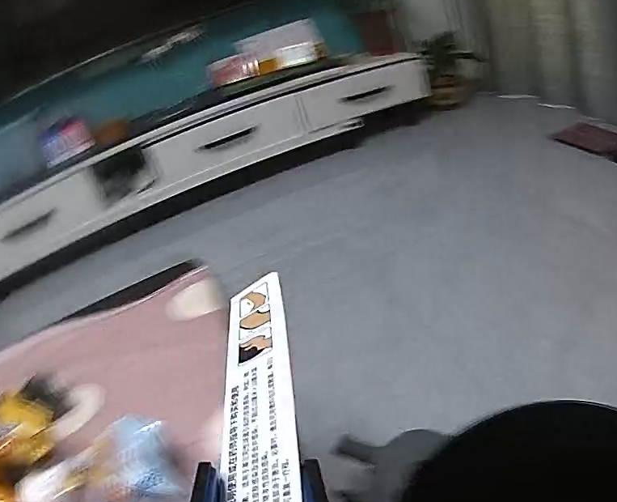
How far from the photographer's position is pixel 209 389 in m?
0.392

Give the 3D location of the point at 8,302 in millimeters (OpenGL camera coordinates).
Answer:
(-1214, -163, -1760)

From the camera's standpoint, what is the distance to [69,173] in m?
1.702

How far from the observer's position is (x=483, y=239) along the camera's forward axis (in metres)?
1.278

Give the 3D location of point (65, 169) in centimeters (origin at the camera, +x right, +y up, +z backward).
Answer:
(-88.8, 33.7, -169.5)

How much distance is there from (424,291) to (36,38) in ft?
5.784

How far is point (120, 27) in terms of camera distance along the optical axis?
181.5 cm

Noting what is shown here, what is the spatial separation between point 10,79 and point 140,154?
678 mm

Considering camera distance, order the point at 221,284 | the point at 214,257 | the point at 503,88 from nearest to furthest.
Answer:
the point at 221,284 < the point at 214,257 < the point at 503,88

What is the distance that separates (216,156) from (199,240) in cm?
39.8

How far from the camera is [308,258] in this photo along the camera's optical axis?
139.5cm

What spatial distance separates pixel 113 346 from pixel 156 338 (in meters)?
0.052

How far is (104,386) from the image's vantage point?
428 millimetres

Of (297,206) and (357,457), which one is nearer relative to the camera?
(357,457)

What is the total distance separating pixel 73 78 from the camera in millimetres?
1827

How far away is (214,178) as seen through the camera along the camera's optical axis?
76.18 inches

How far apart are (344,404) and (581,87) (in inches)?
76.14

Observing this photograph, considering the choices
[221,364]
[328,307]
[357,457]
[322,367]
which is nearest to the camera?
[221,364]

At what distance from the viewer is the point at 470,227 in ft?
4.428

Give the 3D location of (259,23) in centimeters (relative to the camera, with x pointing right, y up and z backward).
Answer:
(-19.3, 101.3, -203.8)

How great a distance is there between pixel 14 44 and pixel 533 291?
2024 millimetres

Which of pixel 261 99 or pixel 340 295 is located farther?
pixel 261 99

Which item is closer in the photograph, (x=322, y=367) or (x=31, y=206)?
(x=322, y=367)
